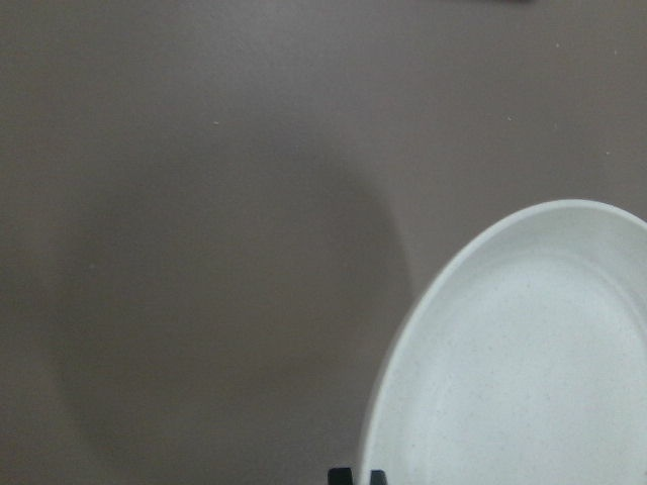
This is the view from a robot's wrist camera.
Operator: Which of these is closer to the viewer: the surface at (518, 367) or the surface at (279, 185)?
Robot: The surface at (518, 367)
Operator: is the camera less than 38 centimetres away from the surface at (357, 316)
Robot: Yes
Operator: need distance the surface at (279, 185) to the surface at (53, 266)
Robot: 12.3 centimetres
